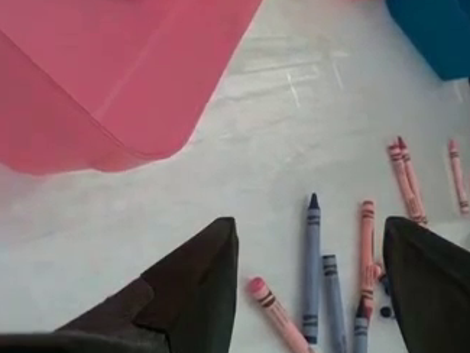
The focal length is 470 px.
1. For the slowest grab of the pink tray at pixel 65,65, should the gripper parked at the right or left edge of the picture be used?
Right
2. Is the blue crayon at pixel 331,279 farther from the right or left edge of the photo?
Left
